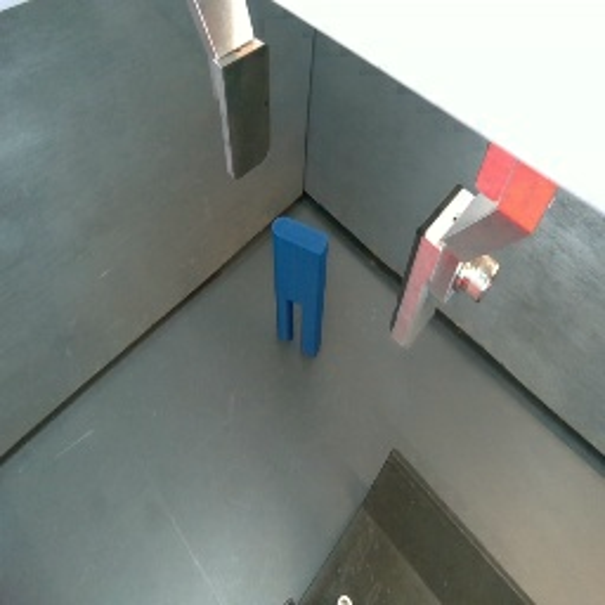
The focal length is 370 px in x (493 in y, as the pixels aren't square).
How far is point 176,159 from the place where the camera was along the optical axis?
1.104 feet

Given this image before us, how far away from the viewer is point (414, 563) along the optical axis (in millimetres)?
243

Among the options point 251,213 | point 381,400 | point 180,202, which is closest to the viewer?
point 381,400

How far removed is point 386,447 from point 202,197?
23.4cm

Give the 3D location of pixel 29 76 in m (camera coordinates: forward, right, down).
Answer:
(0.278, -0.202, -0.130)

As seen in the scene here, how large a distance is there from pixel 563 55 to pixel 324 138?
353 mm

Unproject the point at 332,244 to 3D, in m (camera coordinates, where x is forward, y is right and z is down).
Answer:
(0.386, 0.038, -0.047)

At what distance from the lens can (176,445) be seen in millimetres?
290

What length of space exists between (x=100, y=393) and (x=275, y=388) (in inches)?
5.82

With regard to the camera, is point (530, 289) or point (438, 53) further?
point (530, 289)

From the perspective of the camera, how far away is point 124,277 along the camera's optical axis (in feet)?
1.04

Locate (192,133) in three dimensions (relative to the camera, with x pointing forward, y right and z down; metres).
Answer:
(0.343, -0.096, -0.120)

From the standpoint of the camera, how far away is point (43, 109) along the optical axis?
284mm

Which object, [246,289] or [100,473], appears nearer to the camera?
[100,473]

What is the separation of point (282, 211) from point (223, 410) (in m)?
0.18

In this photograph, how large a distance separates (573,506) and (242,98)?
0.31 meters

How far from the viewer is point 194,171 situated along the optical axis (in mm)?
346

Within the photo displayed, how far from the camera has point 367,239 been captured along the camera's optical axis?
0.37 meters

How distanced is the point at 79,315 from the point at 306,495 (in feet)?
0.70

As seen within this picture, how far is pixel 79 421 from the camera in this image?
299 mm

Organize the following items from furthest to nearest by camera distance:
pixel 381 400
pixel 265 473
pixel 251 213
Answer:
pixel 251 213 → pixel 381 400 → pixel 265 473

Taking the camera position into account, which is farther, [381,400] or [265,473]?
[381,400]

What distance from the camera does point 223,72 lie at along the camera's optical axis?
0.376 ft
